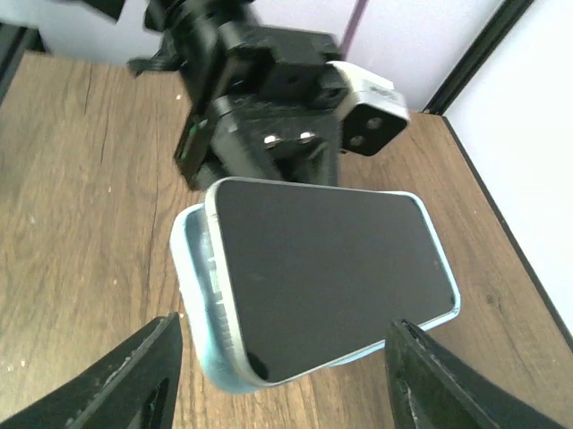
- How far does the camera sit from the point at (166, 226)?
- 38.9 cm
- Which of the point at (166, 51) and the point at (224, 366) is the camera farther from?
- the point at (166, 51)
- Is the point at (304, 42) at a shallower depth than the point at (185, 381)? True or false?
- true
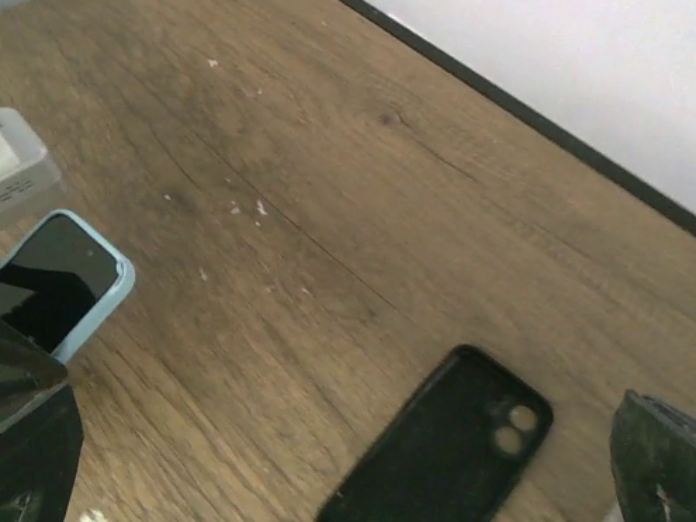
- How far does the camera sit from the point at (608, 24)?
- 42.3 cm
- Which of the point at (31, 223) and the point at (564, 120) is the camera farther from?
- the point at (564, 120)
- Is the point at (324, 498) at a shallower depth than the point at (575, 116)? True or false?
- true
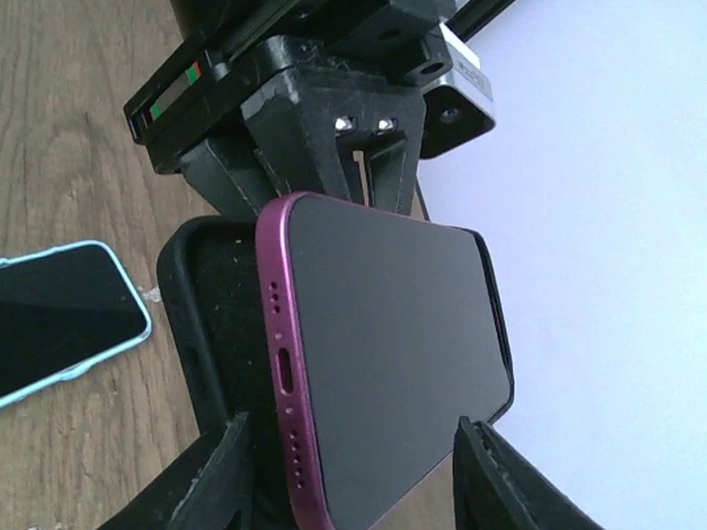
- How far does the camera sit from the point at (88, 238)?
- 34.8 cm
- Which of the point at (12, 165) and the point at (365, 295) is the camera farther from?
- the point at (12, 165)
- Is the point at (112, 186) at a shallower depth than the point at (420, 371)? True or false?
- false
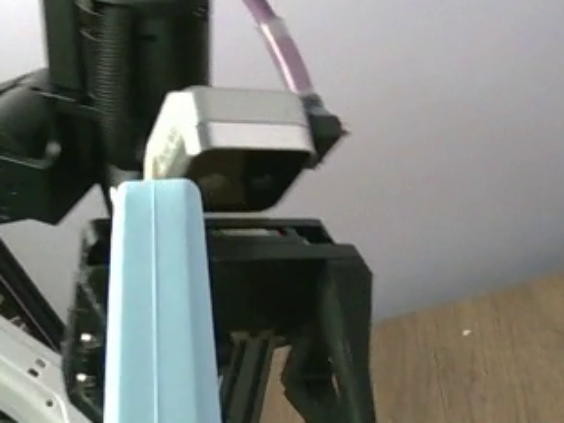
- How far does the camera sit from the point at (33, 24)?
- 69.8 cm
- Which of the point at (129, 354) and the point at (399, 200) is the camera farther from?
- the point at (399, 200)
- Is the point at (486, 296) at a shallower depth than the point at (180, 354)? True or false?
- false
